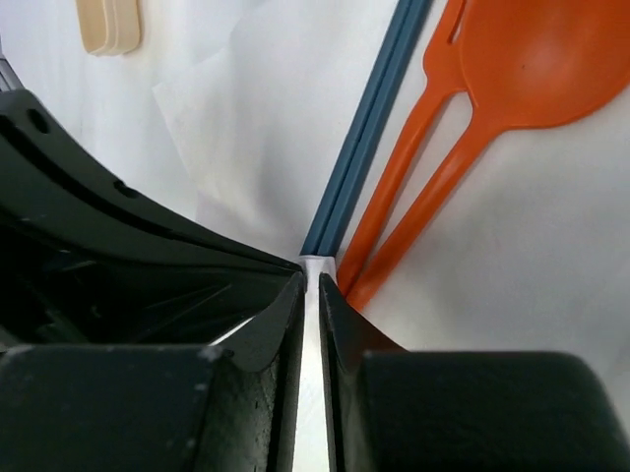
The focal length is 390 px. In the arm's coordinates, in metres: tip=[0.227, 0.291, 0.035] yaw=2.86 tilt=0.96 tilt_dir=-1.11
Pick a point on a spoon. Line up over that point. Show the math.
Spoon: at (543, 63)
Where the gripper would land: (331, 274)
Offset right in the image ~ 0.070 m
Offset up in the image ~ 0.072 m
Image right, in the arm's axes = (cos(yaw), sin(yaw)) = (cos(2.86), sin(2.86)) = (-0.961, 0.278)
Image up, in the arm's axes = (-sin(yaw), cos(yaw)) = (-0.278, -0.961)
Move = offset right * image right + offset up * image up = 0.070 * (-0.961, 0.278) + 0.072 * (-0.278, -0.961) = (-0.087, -0.050) m
Goal = tip + move = (0.227, 0.291) + (-0.087, -0.050) = (0.140, 0.241) m
Distance to move = sqrt((-0.087)**2 + (-0.050)**2) = 0.100 m
Already lined up (within 0.02 m)? 0.100 >= 0.02, so no
